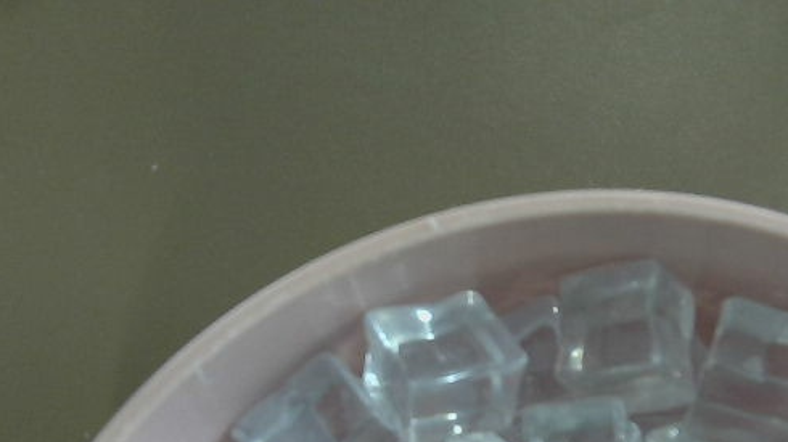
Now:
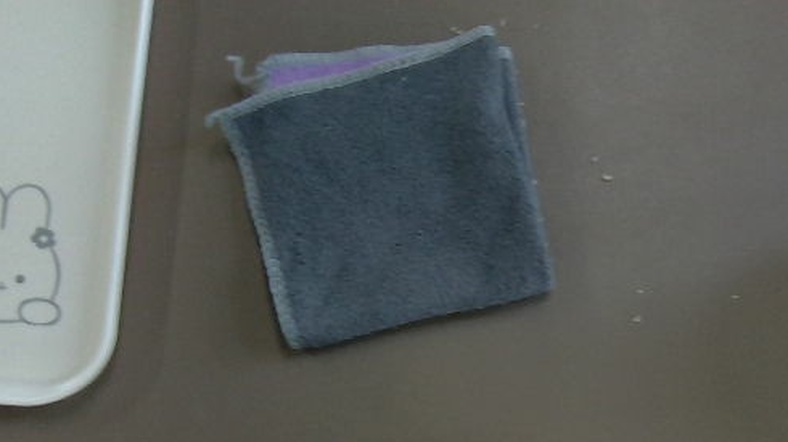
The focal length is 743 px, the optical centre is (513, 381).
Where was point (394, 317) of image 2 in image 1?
out of view
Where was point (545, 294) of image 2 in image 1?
out of view
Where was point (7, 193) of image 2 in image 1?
out of view
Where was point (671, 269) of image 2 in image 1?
out of view
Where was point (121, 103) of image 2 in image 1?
out of view
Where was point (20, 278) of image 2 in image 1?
out of view
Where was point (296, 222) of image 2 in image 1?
out of view
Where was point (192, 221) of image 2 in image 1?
out of view
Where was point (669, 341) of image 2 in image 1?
out of view
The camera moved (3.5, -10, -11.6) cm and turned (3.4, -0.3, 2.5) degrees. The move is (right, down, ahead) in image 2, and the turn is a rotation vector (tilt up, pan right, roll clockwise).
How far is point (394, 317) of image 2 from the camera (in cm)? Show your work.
Match in image 1: out of view, so can't triangulate
Depth by eye ≈ 32.9 cm
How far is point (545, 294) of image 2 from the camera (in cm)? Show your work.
Match in image 1: out of view, so can't triangulate
Depth by eye ≈ 34.4 cm
